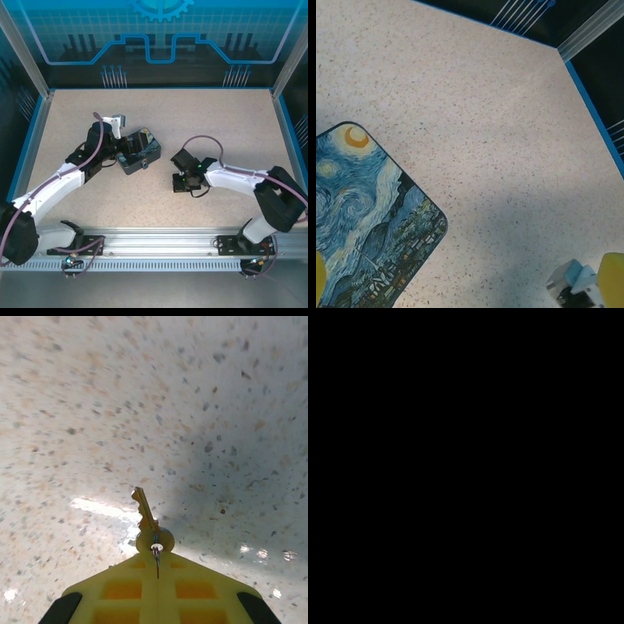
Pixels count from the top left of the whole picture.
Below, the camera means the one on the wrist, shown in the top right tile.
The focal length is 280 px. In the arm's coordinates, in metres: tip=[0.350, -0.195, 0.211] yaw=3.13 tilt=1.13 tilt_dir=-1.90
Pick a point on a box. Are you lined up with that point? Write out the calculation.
Box: pixel (320, 222)
Going straight down, the gripper lands at: (355, 299)
Offset right in the picture ≈ -0.034 m
Offset up in the picture ≈ 0.046 m
Picture right, in the arm's axes = (cos(yaw), sin(yaw)) = (cos(3.13), sin(3.13)) = (-1.000, 0.012)
Picture up, in the arm's axes = (-sin(yaw), cos(yaw)) = (-0.012, -1.000)
Move = offset right × picture right + offset up × picture up = -0.034 × (-1.000, 0.012) + 0.046 × (-0.012, -1.000) = (0.033, -0.046) m
Goal = tip + move = (0.350, -0.195) + (0.033, -0.046) = (0.383, -0.241) m
Length of the move = √(0.033² + (-0.046)²) = 0.057 m
Lined up (within 0.02 m)? 0.057 ≥ 0.02, so no
